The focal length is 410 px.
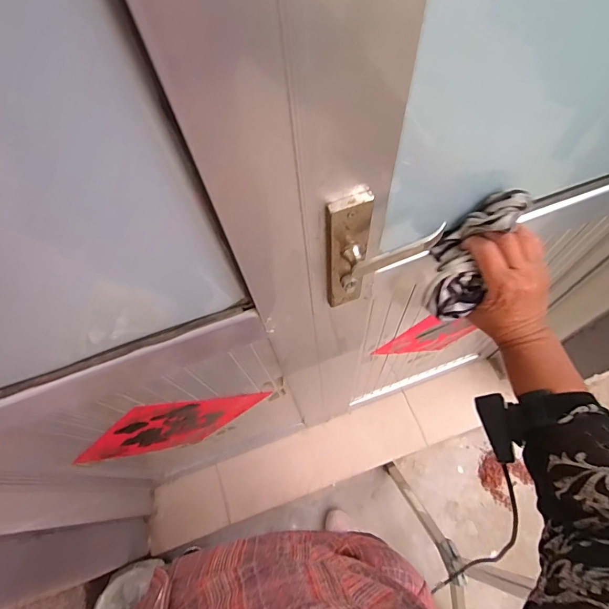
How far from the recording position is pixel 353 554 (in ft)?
1.397

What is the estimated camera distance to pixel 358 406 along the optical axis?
1.167 metres

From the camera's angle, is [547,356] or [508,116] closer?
[547,356]

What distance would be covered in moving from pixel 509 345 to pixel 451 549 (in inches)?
28.43

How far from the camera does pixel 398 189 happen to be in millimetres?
1022

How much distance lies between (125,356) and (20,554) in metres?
0.495

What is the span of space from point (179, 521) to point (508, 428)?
0.990 m

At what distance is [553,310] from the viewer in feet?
2.844

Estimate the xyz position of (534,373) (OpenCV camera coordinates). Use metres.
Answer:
(0.223, 0.067, 0.401)

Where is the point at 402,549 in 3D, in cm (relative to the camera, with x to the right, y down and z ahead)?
(26.7, 66.9, 112.7)

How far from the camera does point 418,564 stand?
1105mm

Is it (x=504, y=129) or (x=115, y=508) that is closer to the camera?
(x=504, y=129)

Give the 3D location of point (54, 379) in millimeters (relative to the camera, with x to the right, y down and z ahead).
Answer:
(-254, 76, 420)

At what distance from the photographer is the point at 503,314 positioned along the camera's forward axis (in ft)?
1.364

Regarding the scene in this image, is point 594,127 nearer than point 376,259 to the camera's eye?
No

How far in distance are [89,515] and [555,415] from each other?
1.125m

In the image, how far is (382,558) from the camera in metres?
0.423

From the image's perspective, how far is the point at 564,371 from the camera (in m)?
0.394

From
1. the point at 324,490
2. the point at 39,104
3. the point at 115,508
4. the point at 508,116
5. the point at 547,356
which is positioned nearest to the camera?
the point at 547,356

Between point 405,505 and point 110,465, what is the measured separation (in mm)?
789

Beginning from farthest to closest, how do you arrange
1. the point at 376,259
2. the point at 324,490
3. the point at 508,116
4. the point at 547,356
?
the point at 324,490 > the point at 508,116 > the point at 547,356 > the point at 376,259

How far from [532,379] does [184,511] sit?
1027 millimetres

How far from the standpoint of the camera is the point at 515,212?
1.305 feet
